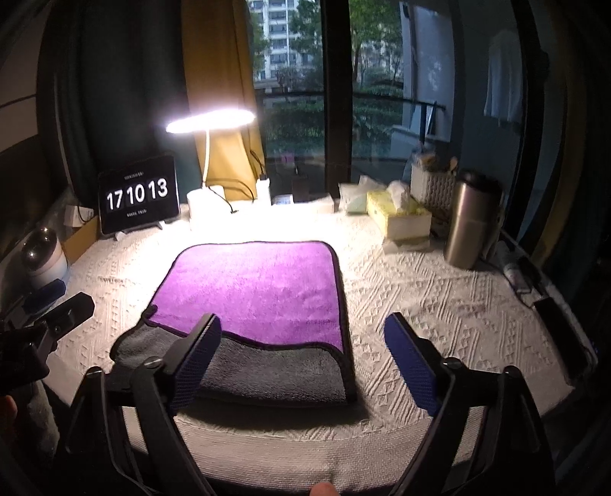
Depth estimate for the steel flask seen at [469, 225], please. I need it in centimeters. A rough figure will do. 31 centimeters.
Depth estimate for the tissue box seen at [399, 217], please. I need it in centimeters. A rough figure will do. 38 centimeters.
Depth estimate for the surface at [422, 372], please. I need it in centimeters. A rough figure will do. 7 centimeters.
Depth estimate for the surface at [258, 171], please. I need it in centimeters. A rough figure will do. 56 centimeters.
Depth estimate for the surface at [286, 391], please. I need it in centimeters. A rough figure will do. 19 centimeters.
